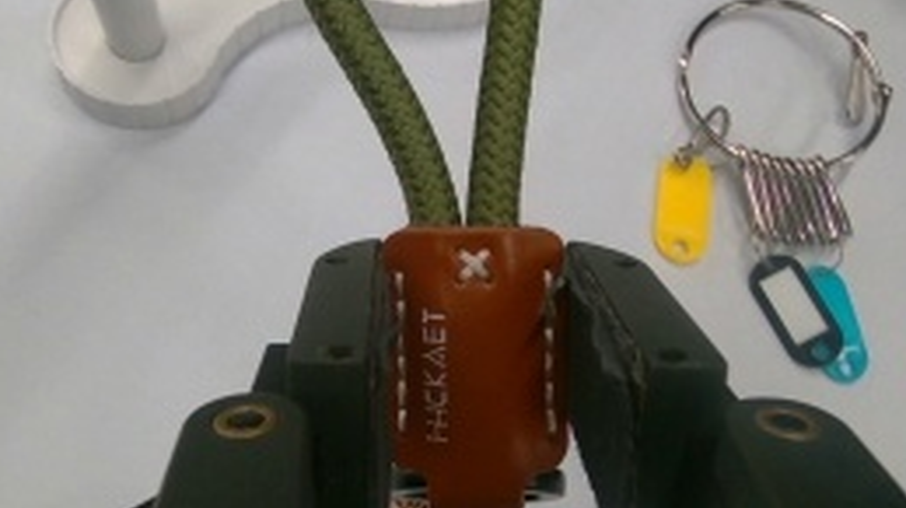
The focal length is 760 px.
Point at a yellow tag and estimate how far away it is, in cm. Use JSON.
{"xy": [687, 183], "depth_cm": 30.5}
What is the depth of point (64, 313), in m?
0.25
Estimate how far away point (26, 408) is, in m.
0.24
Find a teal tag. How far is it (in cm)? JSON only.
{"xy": [844, 369], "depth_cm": 29.9}
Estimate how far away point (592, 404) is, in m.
0.09
